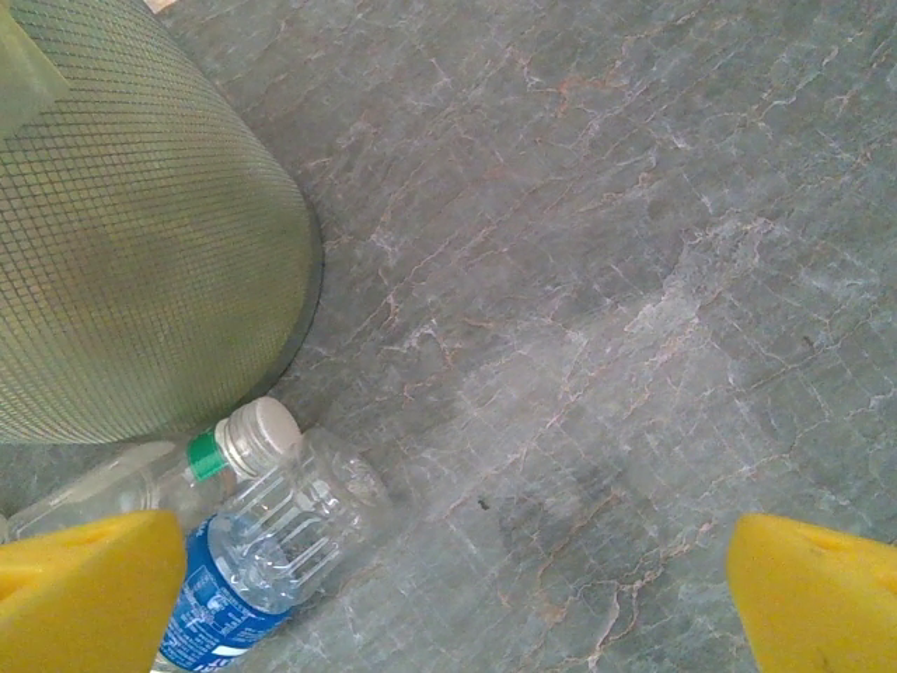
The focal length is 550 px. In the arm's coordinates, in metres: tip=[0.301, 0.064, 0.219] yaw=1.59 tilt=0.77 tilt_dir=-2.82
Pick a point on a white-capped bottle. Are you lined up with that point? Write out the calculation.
White-capped bottle: pixel (185, 477)
Going straight down, the gripper lands at: (568, 503)
Error right in the image ≈ -0.195 m
Error up in the image ≈ 0.014 m
Image right, in the arm's axes = (cos(yaw), sin(yaw)) = (cos(1.59), sin(1.59)) = (-0.019, 1.000)
Image up, in the arm's axes = (-sin(yaw), cos(yaw)) = (-1.000, -0.019)
Move = error right * image right + error up * image up = -0.195 * (-0.019, 1.000) + 0.014 * (-1.000, -0.019) = (-0.010, -0.195) m
Goal = tip + move = (0.301, 0.064) + (-0.010, -0.195) = (0.291, -0.131) m
Length of the move = sqrt((-0.010)^2 + (-0.195)^2) = 0.195 m
Lined up (within 0.02 m)? 0.195 >= 0.02, so no
